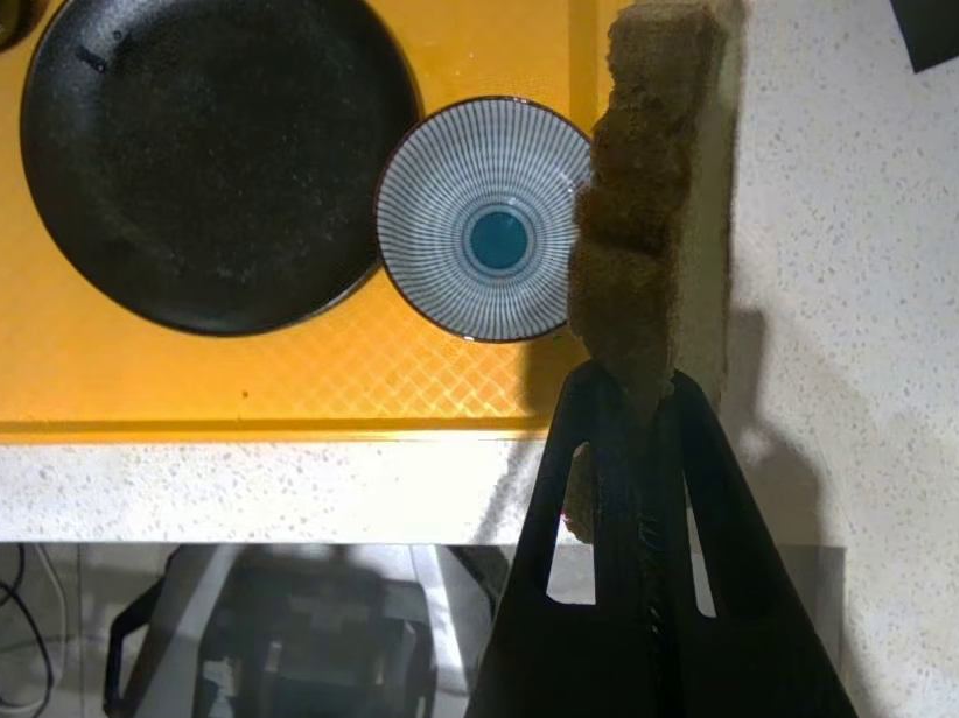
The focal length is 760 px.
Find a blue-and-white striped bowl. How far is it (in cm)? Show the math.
Location: (488, 167)
Edges: (459, 335), (497, 98)
Span in pixels = √((497 - 459)² + (335 - 98)²) = 240 px
Physical span ≈ 11.4 cm
Depth = focal length · physical span / span in pixels = 760 · 11.4 / 240 = 36.1 cm
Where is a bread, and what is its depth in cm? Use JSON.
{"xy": [649, 260], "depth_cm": 9.6}
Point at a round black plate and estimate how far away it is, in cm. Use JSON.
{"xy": [218, 114], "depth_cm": 40.2}
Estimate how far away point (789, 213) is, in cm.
43.0
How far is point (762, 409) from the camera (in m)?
0.436
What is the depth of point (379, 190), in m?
0.357
